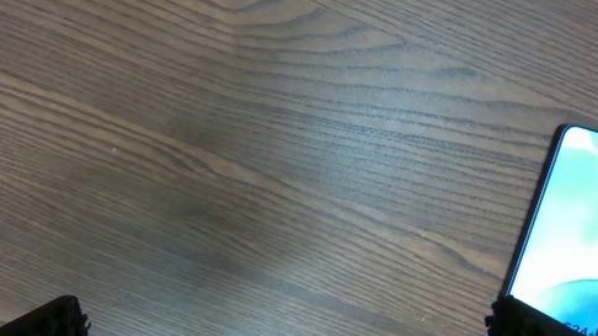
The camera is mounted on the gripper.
Input: Report the depth value at pixel (251, 289). [centimeters]
Output: Pixel (251, 289) is at a depth of 29.5 cm.
Input: Report the depth value at pixel (561, 112). [centimeters]
Output: Pixel (561, 112) is at a depth of 29.8 cm.
Input: Report the depth value at pixel (150, 303). [centimeters]
Output: Pixel (150, 303) is at a depth of 29.1 cm.
Input: Report the depth value at pixel (390, 139). [centimeters]
Output: Pixel (390, 139) is at a depth of 29.2 cm.
